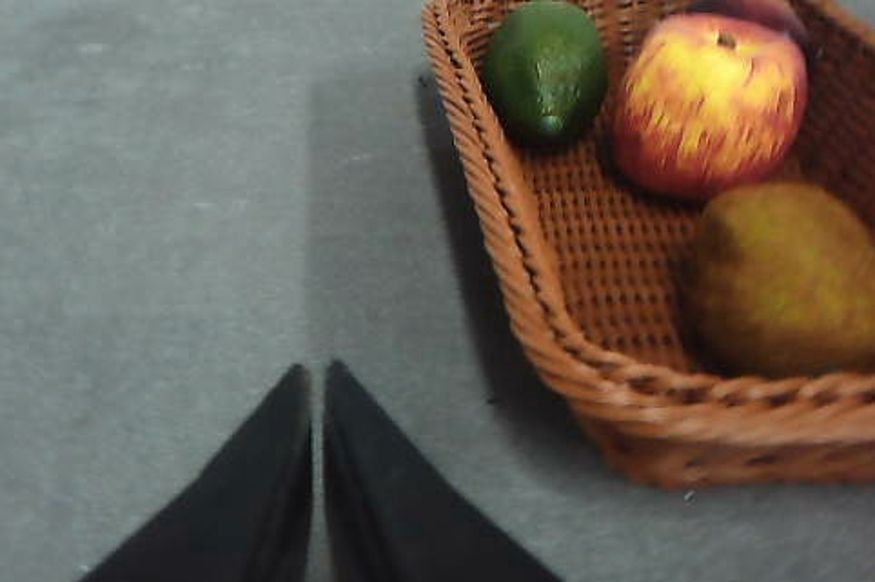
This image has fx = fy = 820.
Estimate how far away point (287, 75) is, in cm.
48.7
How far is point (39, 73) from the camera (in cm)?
49.9
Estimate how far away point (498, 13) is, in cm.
42.0
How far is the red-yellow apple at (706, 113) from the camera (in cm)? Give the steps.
Actual span ≈ 7.5 cm
Opposite edges: (691, 197), (724, 17)
Apparent span = √((724 − 691)² + (197 − 17)²) = 183 px
Distance from the camera = focal length × actual span / apparent span = 820 × 7.5 / 183 = 33.6 cm
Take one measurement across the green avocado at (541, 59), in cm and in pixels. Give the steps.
Actual span ≈ 6.8 cm
Opposite edges: (514, 9), (581, 134)
Apparent span = √((581 − 514)² + (134 − 9)²) = 142 px
